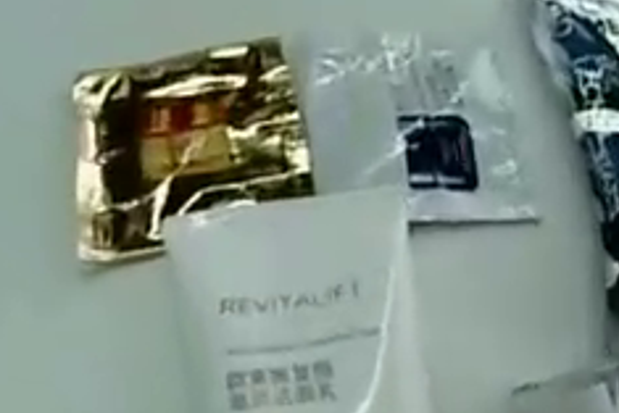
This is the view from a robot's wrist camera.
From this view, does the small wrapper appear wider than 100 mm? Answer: no
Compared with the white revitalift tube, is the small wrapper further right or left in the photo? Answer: left
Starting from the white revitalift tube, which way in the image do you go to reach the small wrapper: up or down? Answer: up
